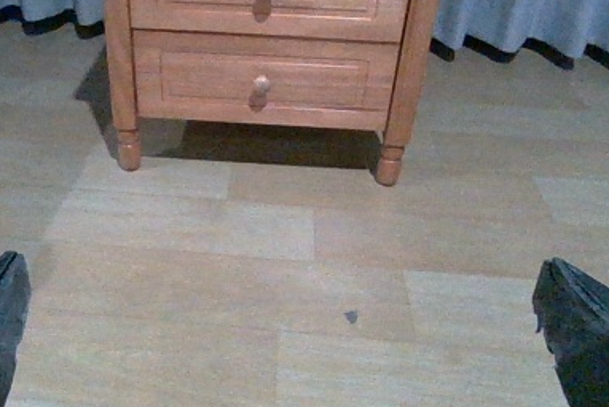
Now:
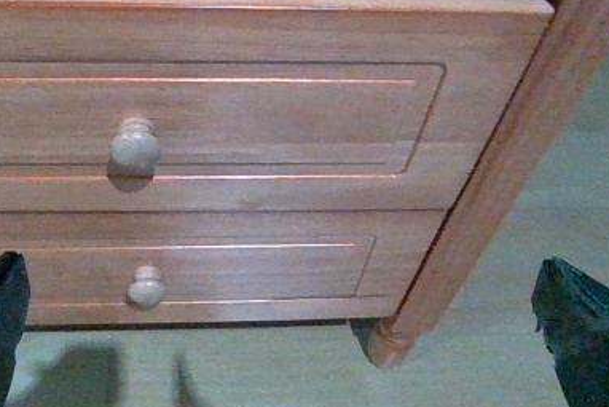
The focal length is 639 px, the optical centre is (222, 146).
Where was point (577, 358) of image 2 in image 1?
on the gripper
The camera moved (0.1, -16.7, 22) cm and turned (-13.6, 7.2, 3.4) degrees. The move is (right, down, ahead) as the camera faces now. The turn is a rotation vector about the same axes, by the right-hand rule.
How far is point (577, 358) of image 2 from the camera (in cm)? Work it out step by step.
Same point in image 1: it moves with the camera, so can't triangulate
Depth by eye ≈ 9.1 cm
